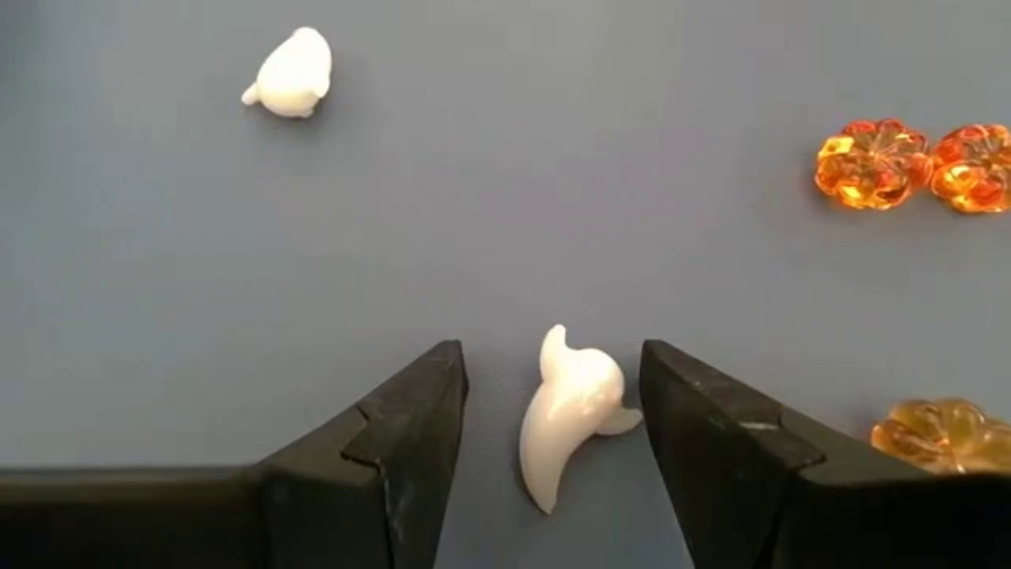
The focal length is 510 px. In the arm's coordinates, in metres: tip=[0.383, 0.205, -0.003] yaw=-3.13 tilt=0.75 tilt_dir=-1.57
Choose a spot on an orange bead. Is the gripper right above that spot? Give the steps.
Orange bead: pixel (875, 166)
Where the gripper would land: (548, 370)
Offset right in the image ≈ 0.080 m
Offset up in the image ≈ 0.048 m
Image right, in the arm's axes = (cos(yaw), sin(yaw)) = (cos(-3.13), sin(-3.13)) = (-1.000, -0.012)
Image up, in the arm's axes = (-sin(yaw), cos(yaw)) = (0.012, -1.000)
Move = offset right · image right + offset up · image up = 0.080 · (-1.000, -0.012) + 0.048 · (0.012, -1.000) = (-0.079, -0.049) m
Target = tip + move = (0.383, 0.205) + (-0.079, -0.049) = (0.304, 0.156) m
Distance to move = √((-0.079)² + (-0.049)²) = 0.093 m
Lined up (within 0.02 m)? 0.093 ≥ 0.02, so no
